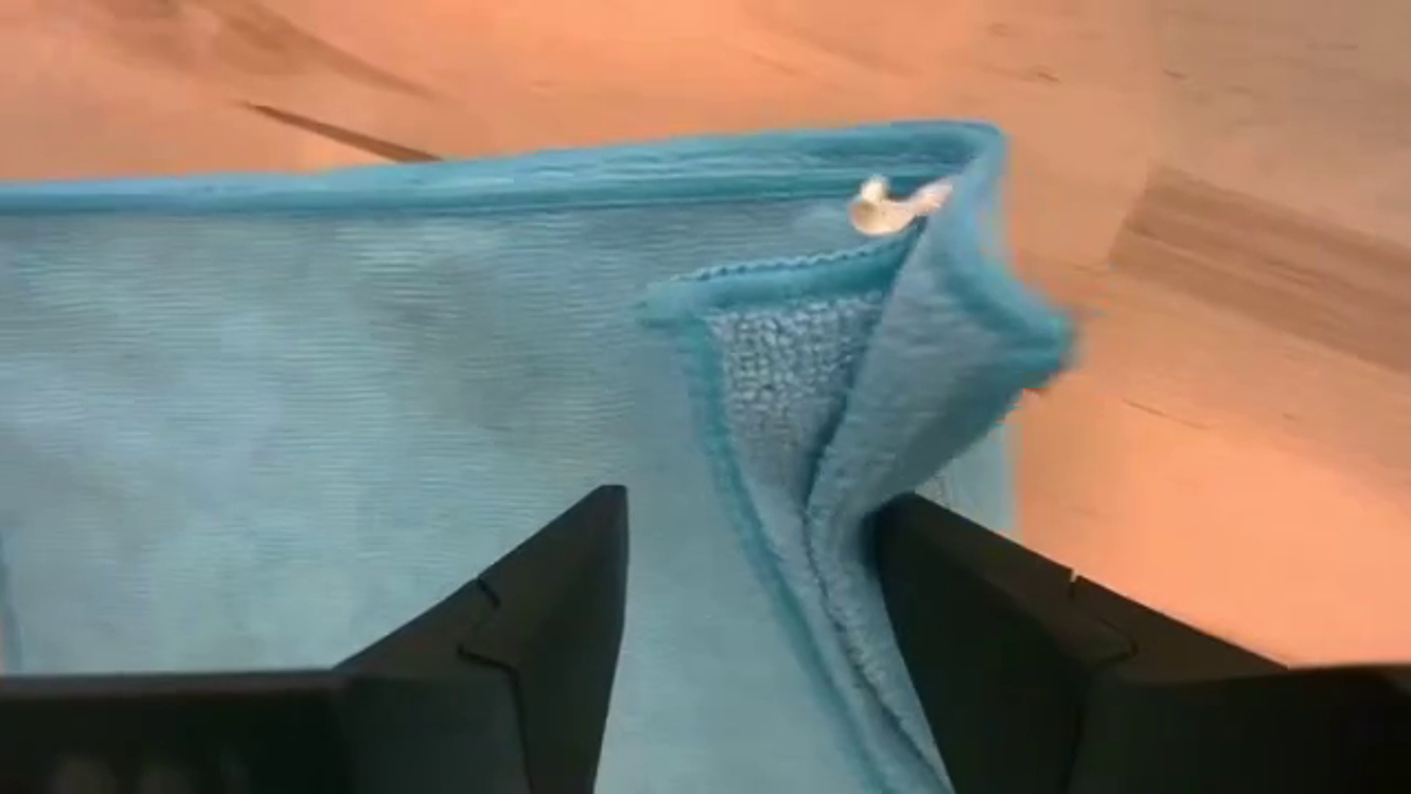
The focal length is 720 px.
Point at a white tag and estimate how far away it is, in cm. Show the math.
Position in the image: (878, 212)
Opposite edges: (849, 206), (940, 206)
Apparent size = 940 - 849 = 91 px
Actual size ≈ 1.5 cm
Depth = focal length · actual size / apparent size = 720 · 1.5 / 91 = 11.9 cm
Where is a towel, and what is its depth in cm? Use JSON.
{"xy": [336, 362], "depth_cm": 15.5}
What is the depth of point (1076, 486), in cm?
13.7
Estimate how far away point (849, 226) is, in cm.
12.6
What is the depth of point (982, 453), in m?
0.134
